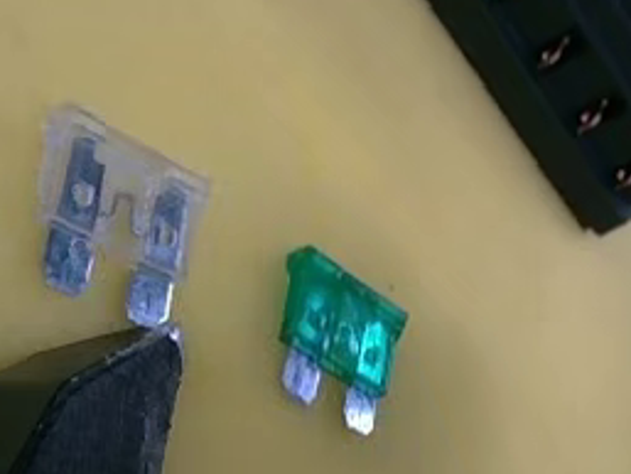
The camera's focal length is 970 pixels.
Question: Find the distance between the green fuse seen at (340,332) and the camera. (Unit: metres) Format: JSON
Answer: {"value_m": 0.120}

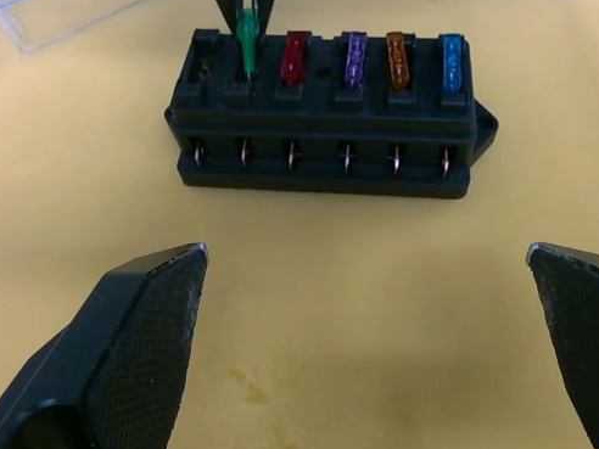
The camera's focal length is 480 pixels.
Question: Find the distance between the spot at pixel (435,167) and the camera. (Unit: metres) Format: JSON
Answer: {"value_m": 0.147}

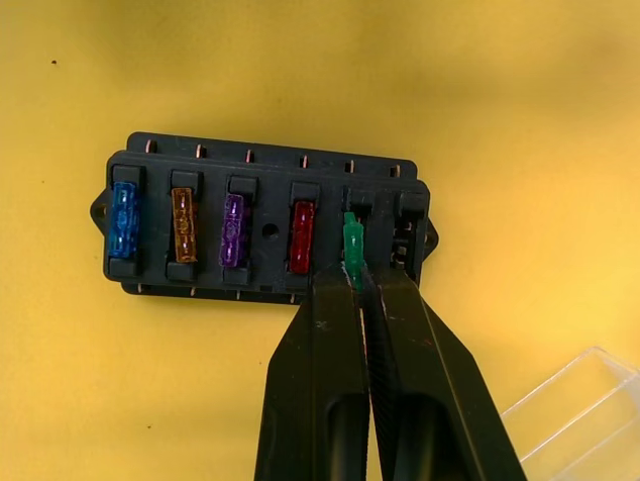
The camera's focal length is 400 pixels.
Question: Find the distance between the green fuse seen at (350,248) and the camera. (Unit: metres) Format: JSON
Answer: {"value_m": 0.106}

